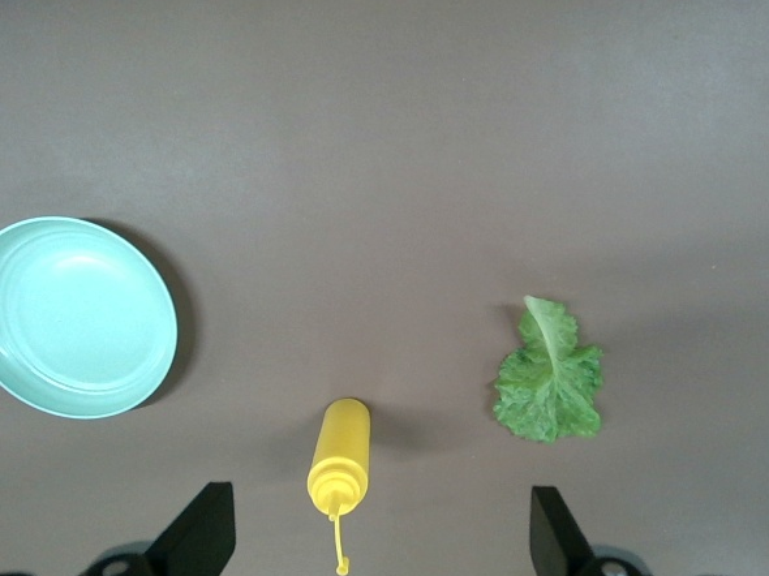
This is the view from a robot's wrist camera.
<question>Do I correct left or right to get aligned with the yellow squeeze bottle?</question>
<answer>In the photo, the yellow squeeze bottle is found to the left of the gripper.</answer>
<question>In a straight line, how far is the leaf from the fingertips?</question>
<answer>The gap from the gripper tips to the leaf is around 36.6 centimeters.</answer>
